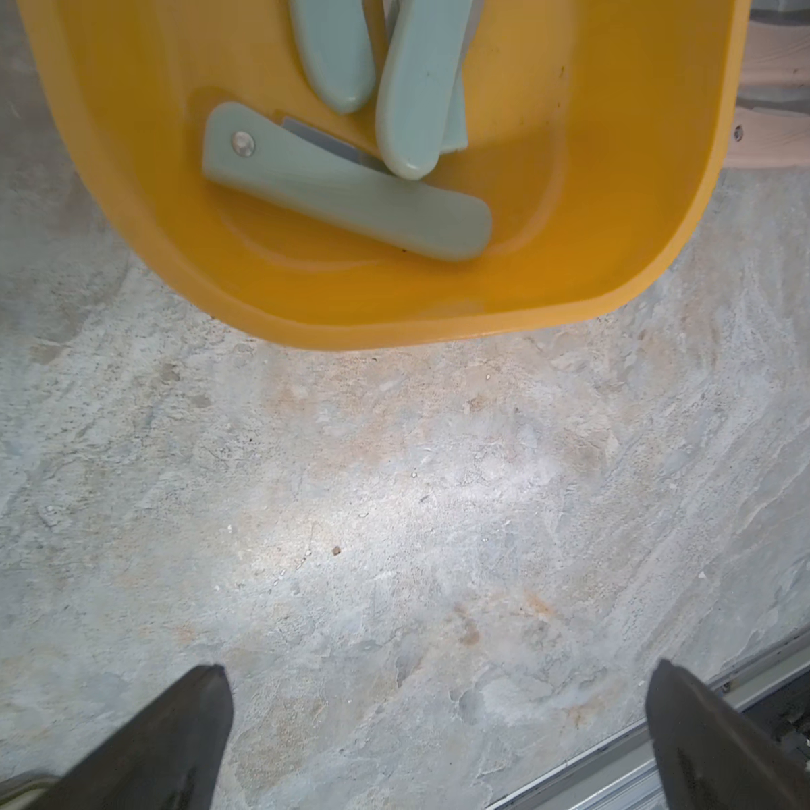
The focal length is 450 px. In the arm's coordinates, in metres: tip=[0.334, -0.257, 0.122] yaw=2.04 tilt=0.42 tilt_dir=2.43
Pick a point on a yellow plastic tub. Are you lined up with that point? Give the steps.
Yellow plastic tub: pixel (686, 210)
Going straight down, the gripper lands at: (346, 474)
Gap right in the picture ≈ 0.094 m
Gap up in the picture ≈ 0.092 m
Picture right, in the arm's axes = (cos(yaw), sin(yaw)) = (cos(2.04), sin(2.04)) = (-0.452, 0.892)
Picture up, in the arm's axes = (-sin(yaw), cos(yaw)) = (-0.892, -0.452)
Move = gap right × picture right + gap up × picture up = 0.094 × (-0.452, 0.892) + 0.092 × (-0.892, -0.452) = (-0.125, 0.042) m
New position = tip + move = (0.334, -0.257) + (-0.125, 0.042) = (0.209, -0.215) m
Distance to move = √((-0.125)² + 0.042²) = 0.132 m
Lined up (within 0.02 m)? 0.132 ≥ 0.02, so no
